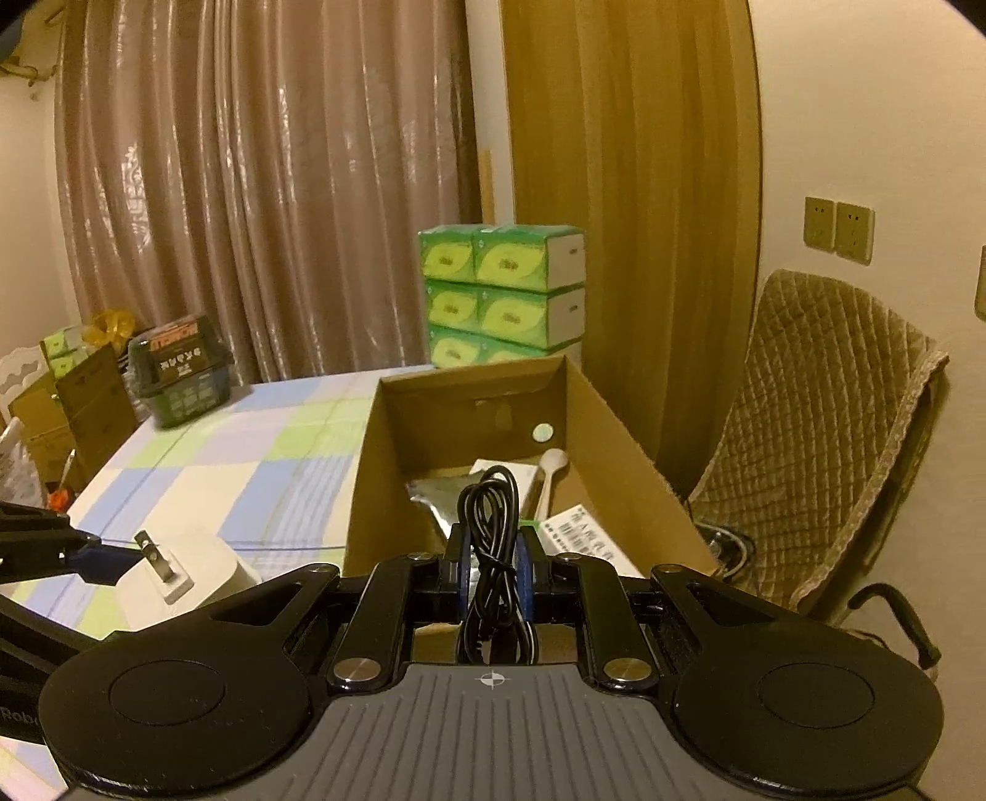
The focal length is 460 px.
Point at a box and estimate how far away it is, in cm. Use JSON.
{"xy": [518, 257], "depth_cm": 60.2}
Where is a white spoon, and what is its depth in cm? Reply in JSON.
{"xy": [553, 460], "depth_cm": 53.4}
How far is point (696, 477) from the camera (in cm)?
105.3
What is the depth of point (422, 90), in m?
1.230
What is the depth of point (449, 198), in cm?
142.1
